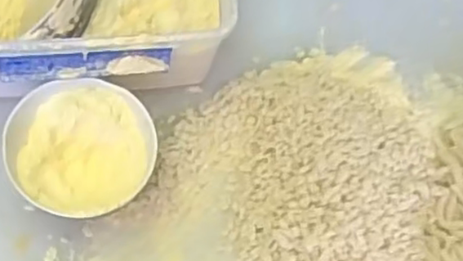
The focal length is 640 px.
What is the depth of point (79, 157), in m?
0.608
